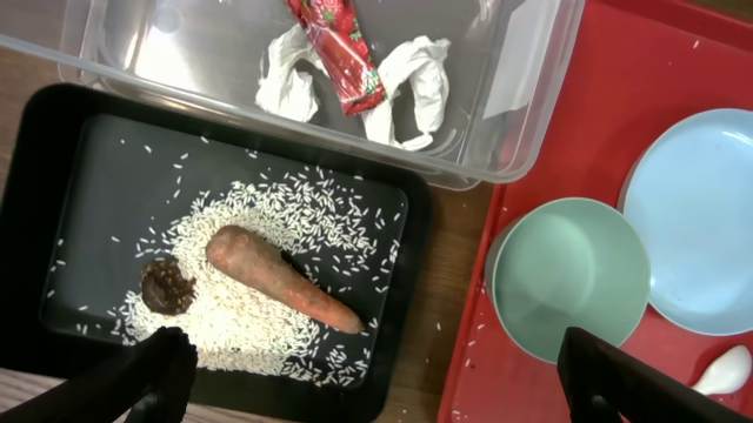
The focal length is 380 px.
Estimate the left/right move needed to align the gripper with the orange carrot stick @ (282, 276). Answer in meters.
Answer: Left 0.065 meters
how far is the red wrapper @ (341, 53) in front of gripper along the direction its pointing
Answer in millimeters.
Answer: 214 millimeters
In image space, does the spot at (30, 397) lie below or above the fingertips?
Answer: Below
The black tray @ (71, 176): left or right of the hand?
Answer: Left
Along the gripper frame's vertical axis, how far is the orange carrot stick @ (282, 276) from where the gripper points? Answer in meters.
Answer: Down 0.085 meters
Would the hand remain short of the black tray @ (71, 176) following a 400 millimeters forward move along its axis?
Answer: No
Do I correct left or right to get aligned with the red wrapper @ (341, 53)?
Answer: Left
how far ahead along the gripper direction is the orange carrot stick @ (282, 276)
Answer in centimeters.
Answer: 14.8 centimeters
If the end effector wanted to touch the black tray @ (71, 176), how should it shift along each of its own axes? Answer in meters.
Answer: Left 0.222 meters; down 0.025 meters; forward 0.186 meters
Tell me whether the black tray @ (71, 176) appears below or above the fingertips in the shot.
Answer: Above
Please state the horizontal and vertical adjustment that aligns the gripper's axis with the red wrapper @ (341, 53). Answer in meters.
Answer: Left 0.024 meters; up 0.055 meters
